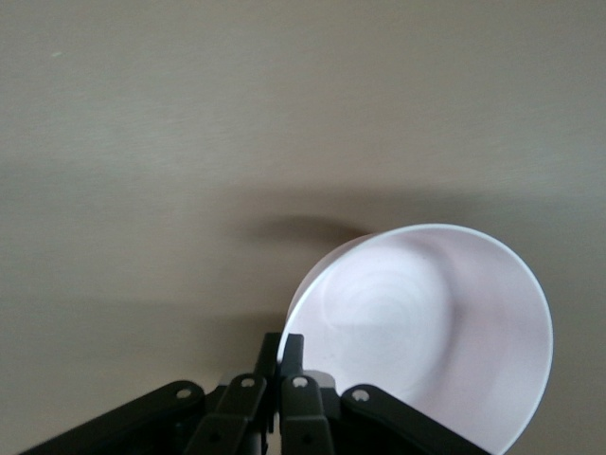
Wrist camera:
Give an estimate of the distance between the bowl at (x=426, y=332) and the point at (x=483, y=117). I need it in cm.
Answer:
About 11.6 centimetres.
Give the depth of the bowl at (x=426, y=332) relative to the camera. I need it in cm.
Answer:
About 18.2 centimetres.
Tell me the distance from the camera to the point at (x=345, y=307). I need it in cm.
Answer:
About 17.8 centimetres.
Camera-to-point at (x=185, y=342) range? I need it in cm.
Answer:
About 20.0 centimetres.
